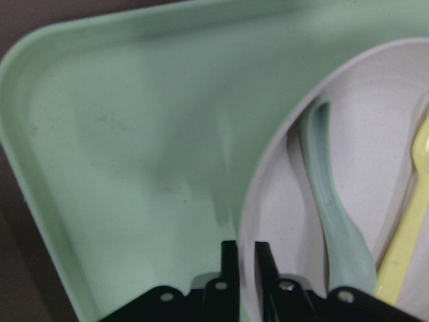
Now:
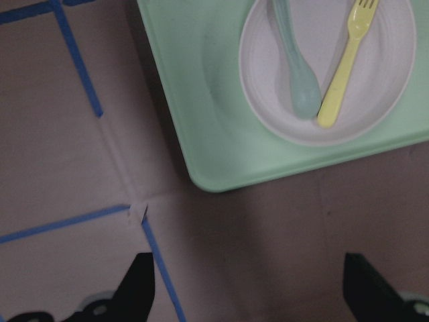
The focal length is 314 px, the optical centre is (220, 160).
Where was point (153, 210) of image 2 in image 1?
out of view
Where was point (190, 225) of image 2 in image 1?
out of view
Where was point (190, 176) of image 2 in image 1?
out of view
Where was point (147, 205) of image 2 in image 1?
out of view
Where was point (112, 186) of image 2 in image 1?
out of view
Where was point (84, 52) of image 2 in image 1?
out of view
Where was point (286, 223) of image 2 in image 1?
out of view
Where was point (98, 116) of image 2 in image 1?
out of view
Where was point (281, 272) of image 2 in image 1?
out of view
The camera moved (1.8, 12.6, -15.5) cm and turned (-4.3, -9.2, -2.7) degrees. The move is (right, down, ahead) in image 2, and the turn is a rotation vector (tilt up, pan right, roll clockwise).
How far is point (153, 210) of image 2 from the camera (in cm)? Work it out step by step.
Same point in image 1: out of view, so can't triangulate
Depth ≈ 39.3 cm
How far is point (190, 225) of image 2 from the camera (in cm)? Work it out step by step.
Same point in image 1: out of view, so can't triangulate
Depth ≈ 40.6 cm
